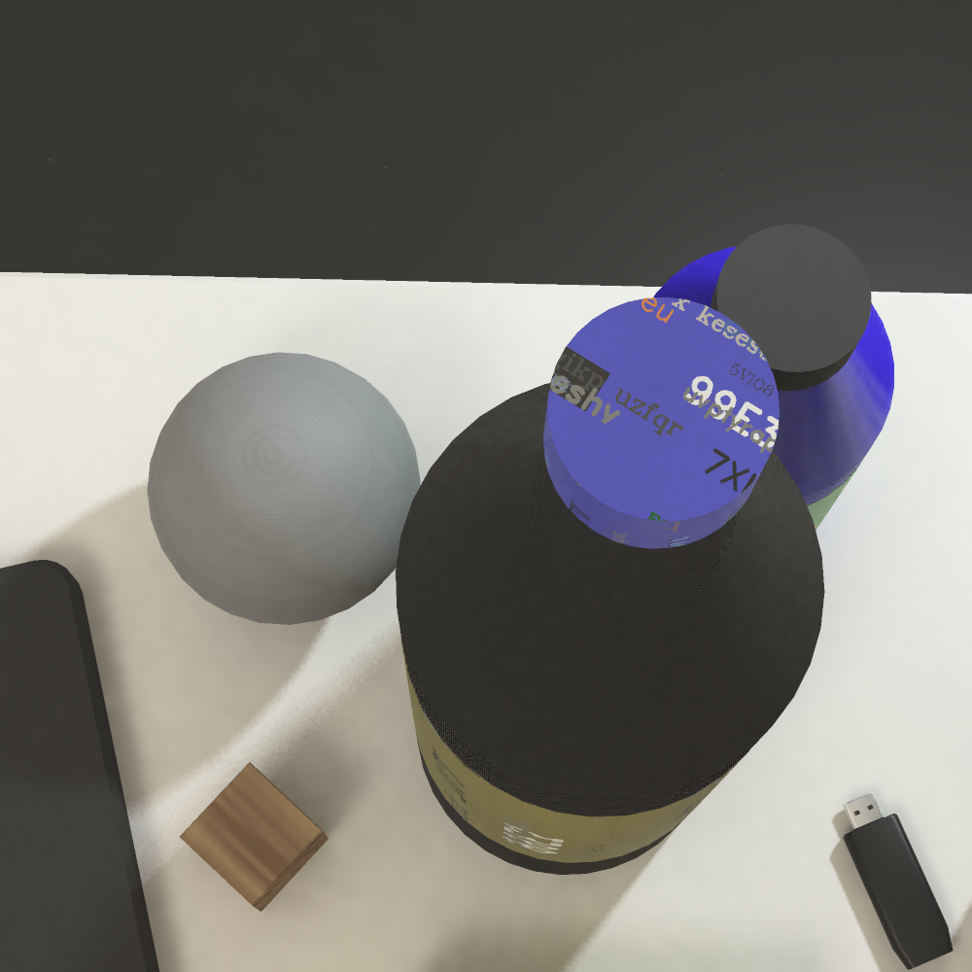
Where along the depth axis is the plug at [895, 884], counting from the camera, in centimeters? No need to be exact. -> Roughly 58 cm.
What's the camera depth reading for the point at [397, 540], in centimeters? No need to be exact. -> Somewhere near 56 cm.
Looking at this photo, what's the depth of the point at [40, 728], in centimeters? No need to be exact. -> I'd estimate 58 cm.
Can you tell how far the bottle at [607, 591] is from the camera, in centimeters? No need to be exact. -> The bottle at [607, 591] sits about 35 cm away.
